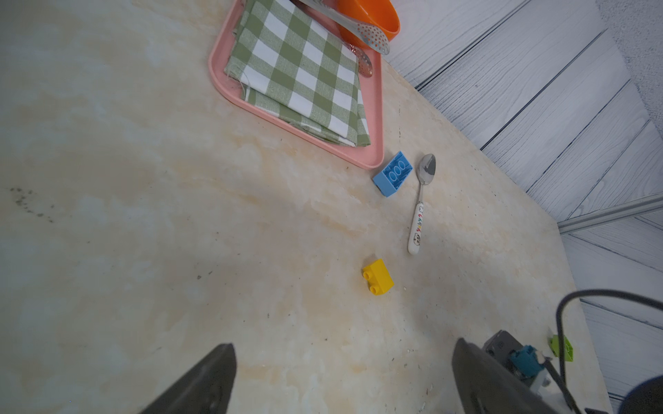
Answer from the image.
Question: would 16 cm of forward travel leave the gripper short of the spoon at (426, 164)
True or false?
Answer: true

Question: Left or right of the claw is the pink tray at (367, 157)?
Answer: right

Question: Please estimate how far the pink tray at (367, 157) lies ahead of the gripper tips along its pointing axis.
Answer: approx. 26.1 cm

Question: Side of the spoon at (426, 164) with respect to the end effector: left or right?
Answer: right

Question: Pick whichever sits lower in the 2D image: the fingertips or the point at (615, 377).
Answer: the point at (615, 377)

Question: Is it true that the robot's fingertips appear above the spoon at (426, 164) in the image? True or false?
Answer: false

